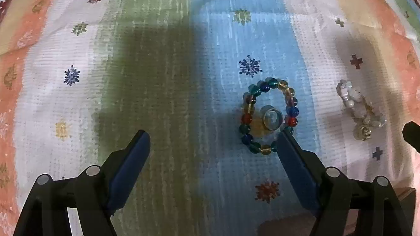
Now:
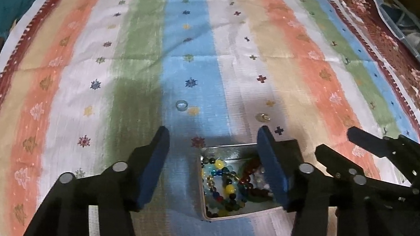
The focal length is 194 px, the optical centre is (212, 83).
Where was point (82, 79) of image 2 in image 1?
[51, 68]
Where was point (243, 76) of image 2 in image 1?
[334, 57]
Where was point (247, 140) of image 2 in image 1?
hidden
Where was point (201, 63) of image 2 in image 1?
[265, 27]
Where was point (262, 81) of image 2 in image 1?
[357, 65]
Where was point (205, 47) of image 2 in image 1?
out of view
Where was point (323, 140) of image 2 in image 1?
[411, 160]
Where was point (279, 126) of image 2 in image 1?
[378, 145]
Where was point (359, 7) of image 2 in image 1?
out of view
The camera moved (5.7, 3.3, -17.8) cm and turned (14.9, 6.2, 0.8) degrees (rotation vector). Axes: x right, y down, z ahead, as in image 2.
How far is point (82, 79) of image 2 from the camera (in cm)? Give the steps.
Match in image 1: (51, 68)
Lens distortion: too large to triangulate
Estimated depth ~ 32.2 cm
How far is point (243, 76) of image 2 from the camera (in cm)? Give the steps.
Match in image 1: (334, 57)
Lens distortion: too large to triangulate
Estimated depth ~ 38.7 cm
